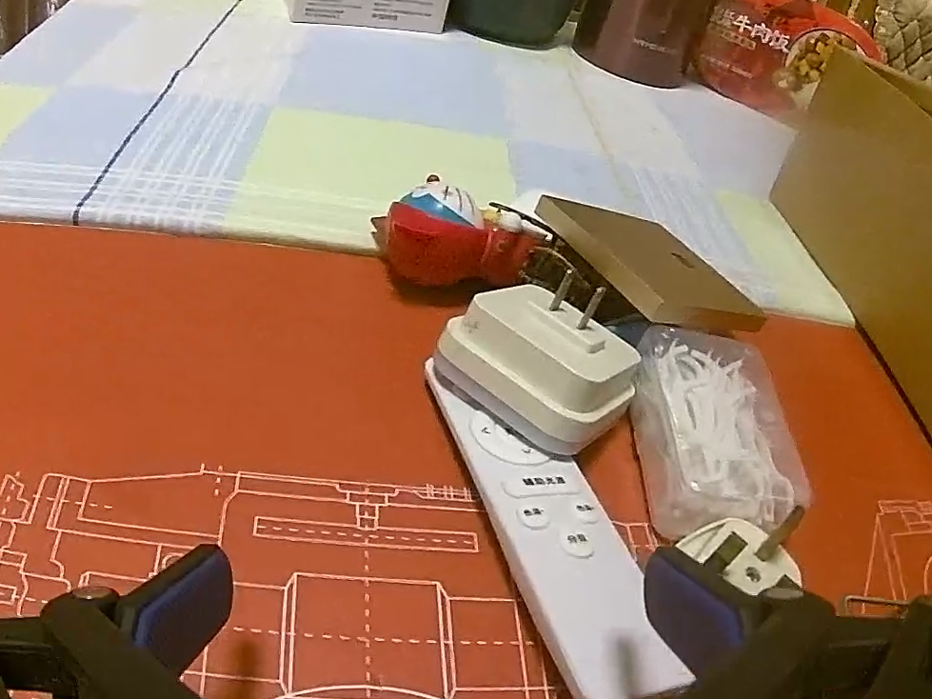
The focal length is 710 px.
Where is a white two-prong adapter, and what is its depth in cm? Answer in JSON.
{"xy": [530, 372], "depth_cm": 23.4}
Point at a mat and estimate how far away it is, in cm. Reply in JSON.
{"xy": [78, 349], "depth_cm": 24.5}
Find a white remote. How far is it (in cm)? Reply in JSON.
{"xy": [554, 539], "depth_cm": 20.7}
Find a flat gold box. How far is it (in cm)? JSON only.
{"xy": [649, 253], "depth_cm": 30.7}
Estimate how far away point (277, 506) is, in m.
0.22
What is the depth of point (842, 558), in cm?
24.5
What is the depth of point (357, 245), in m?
0.32
